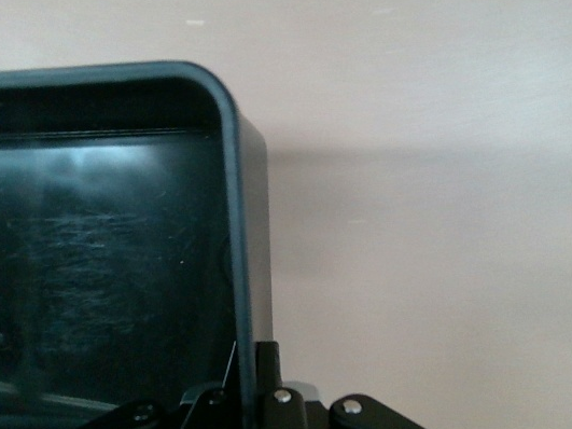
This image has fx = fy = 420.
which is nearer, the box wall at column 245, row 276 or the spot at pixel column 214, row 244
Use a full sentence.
For the box wall at column 245, row 276 versus the spot at pixel column 214, row 244, closer to the camera is the box wall at column 245, row 276.

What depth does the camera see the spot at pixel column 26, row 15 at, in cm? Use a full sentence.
The spot at pixel column 26, row 15 appears at a camera distance of 33 cm.

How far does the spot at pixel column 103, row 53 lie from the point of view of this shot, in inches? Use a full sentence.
From the viewpoint of this photo, the spot at pixel column 103, row 53 is 13 in away.

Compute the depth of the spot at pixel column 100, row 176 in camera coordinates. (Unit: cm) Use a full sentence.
From where the picture was taken, the spot at pixel column 100, row 176 is about 21 cm away.

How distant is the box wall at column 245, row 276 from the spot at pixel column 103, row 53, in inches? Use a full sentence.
The segment joining the spot at pixel column 103, row 53 and the box wall at column 245, row 276 has a length of 11 in.

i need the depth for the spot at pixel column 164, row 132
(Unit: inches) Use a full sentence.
The z-distance from the camera to the spot at pixel column 164, row 132 is 8 in.

